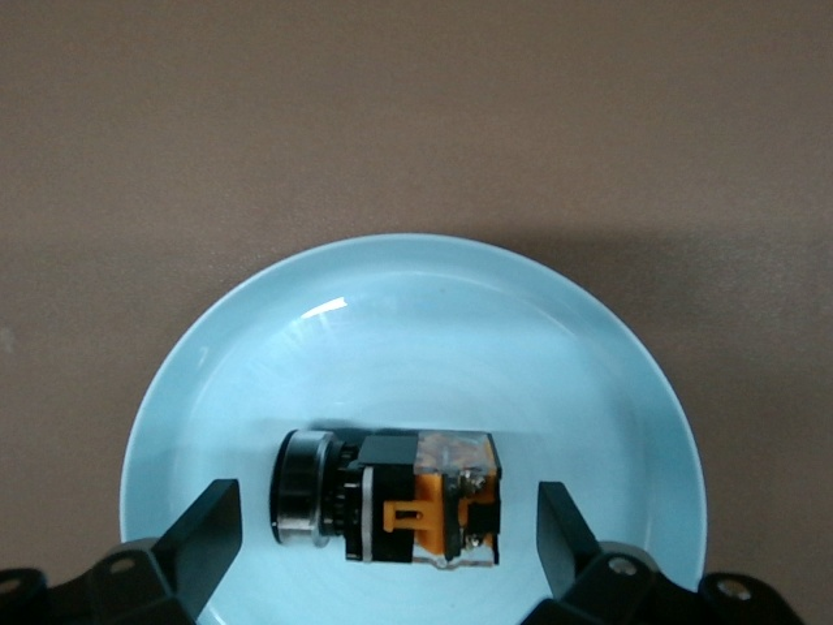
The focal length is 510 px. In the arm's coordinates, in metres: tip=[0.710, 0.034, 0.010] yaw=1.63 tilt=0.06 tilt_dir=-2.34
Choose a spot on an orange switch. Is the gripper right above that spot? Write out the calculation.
Orange switch: at (391, 511)
Going straight down, the gripper lands at: (389, 508)
Gap right in the image: about 0.004 m
Gap up in the image: about 0.010 m
Image right, in the arm's axes = (cos(yaw), sin(yaw)) = (cos(1.63), sin(1.63)) = (-0.059, 0.998)
Image up, in the arm's axes = (-sin(yaw), cos(yaw)) = (-0.998, -0.059)
Move = gap right * image right + gap up * image up = 0.004 * (-0.059, 0.998) + 0.010 * (-0.998, -0.059) = (-0.010, 0.003) m
New position = tip + move = (0.710, 0.034) + (-0.010, 0.003) = (0.700, 0.037) m
Length of the move = sqrt((-0.010)^2 + 0.003^2) = 0.010 m
Lined up (within 0.02 m)? 0.010 < 0.02, so yes
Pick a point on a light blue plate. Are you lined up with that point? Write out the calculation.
Light blue plate: at (391, 327)
Going straight down, the gripper lands at: (389, 508)
Gap right in the image: about 0.001 m
Gap up in the image: about 0.059 m
Image right, in the arm's axes = (cos(yaw), sin(yaw)) = (cos(1.63), sin(1.63)) = (-0.059, 0.998)
Image up, in the arm's axes = (-sin(yaw), cos(yaw)) = (-0.998, -0.059)
Move = gap right * image right + gap up * image up = 0.001 * (-0.059, 0.998) + 0.059 * (-0.998, -0.059) = (-0.059, -0.002) m
New position = tip + move = (0.710, 0.034) + (-0.059, -0.002) = (0.651, 0.032) m
Length of the move = sqrt((-0.059)^2 + (-0.002)^2) = 0.059 m
Lined up (within 0.02 m)? 0.059 >= 0.02, so no
